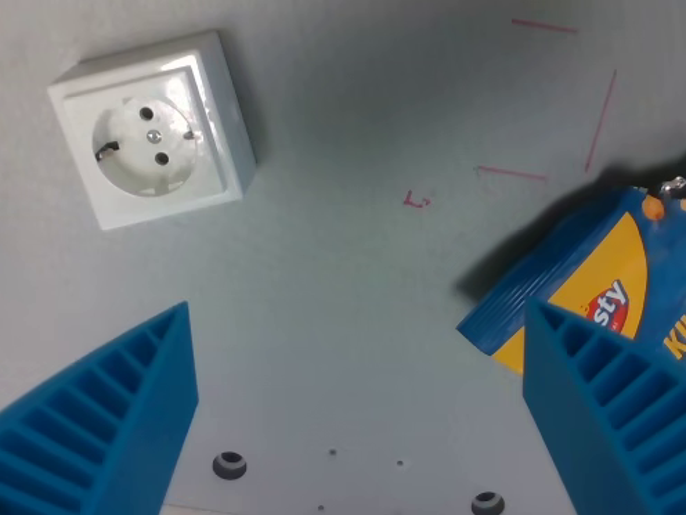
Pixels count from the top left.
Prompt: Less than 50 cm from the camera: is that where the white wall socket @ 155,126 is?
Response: yes

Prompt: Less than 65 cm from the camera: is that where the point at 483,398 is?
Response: yes

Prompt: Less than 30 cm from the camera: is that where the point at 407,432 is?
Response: no

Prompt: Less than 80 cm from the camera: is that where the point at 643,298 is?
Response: yes

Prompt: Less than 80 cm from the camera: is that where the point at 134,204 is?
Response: yes

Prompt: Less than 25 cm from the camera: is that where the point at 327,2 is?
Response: no

